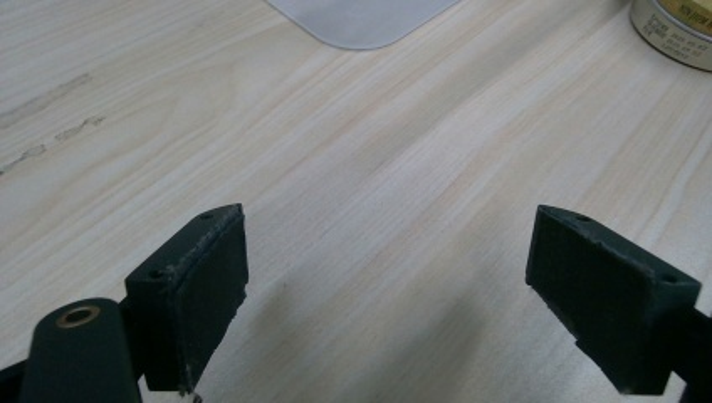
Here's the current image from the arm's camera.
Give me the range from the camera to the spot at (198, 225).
3.1 inches.
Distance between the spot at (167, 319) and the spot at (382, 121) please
4.5 inches.
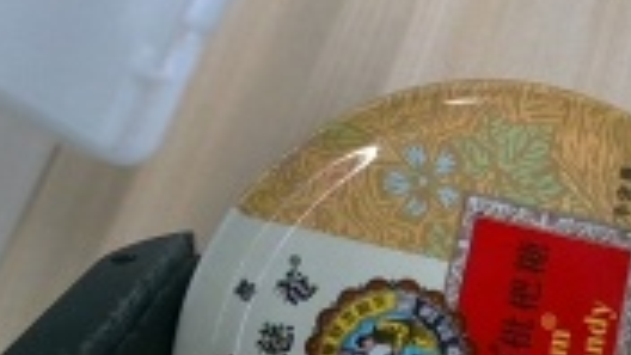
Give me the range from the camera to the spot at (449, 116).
3.2 inches.
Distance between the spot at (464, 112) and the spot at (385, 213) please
0.5 inches.
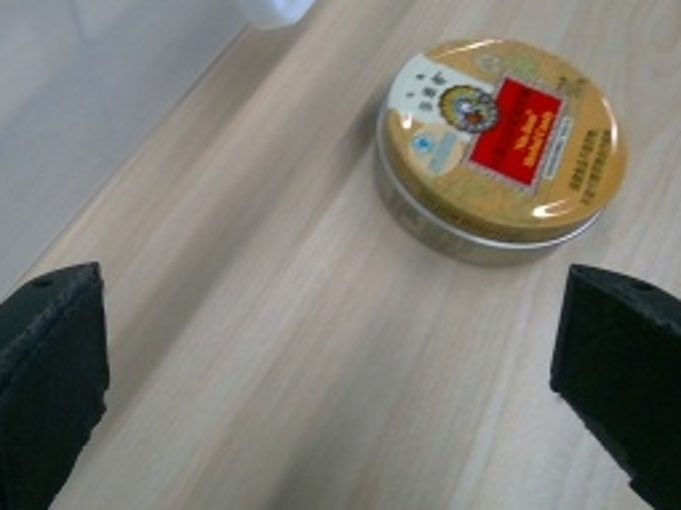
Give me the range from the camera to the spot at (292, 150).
7.4 inches.
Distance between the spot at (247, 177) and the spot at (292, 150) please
0.7 inches.
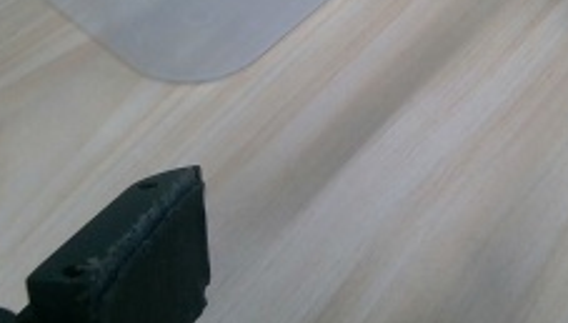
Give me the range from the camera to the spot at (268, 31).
7.3 inches.
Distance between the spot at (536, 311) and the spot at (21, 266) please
5.3 inches.
